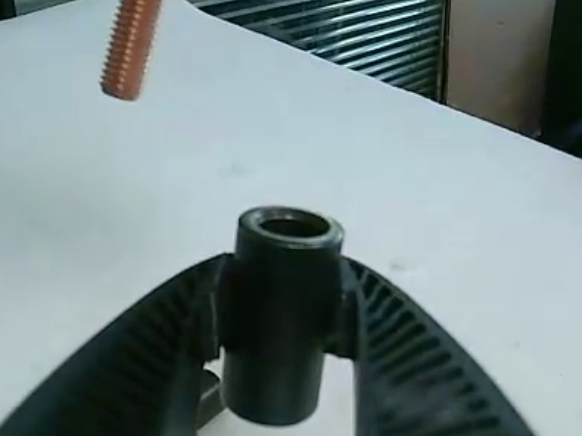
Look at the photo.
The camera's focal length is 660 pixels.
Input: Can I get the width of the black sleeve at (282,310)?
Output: ~0.9 in.
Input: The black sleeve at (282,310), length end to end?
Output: ~1.6 in.
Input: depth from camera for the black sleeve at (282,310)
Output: ~4.8 in.
